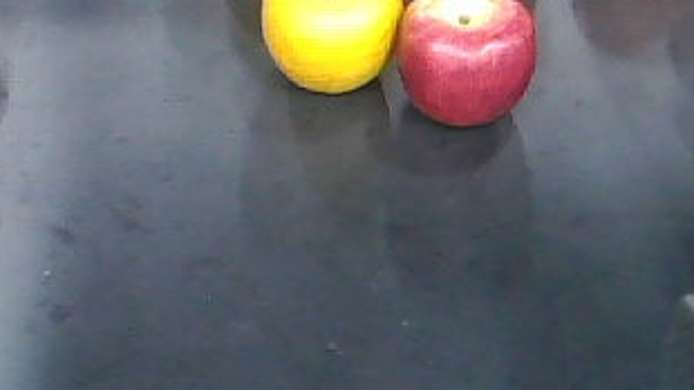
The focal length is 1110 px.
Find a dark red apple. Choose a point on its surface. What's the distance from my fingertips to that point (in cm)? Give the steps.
Where the fingertips would meet: pixel (317, 372), depth ≈ 12.0 cm
Dark red apple: pixel (464, 34), depth ≈ 59.4 cm
Forward = object depth - fingertip depth = 59.4 - 12.0 = 47.4 cm
Right of the fingertips ≈ 8.0 cm
Down from the fingertips ≈ -6.2 cm
Straight-line distance = sqrt(forward^2 + right^2 + down^2) = sqrt(47.4^2 + 8.0^2 + (-6.2)^2) = 48.5 cm
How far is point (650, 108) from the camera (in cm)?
64.2
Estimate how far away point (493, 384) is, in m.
0.512
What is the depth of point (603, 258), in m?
0.564
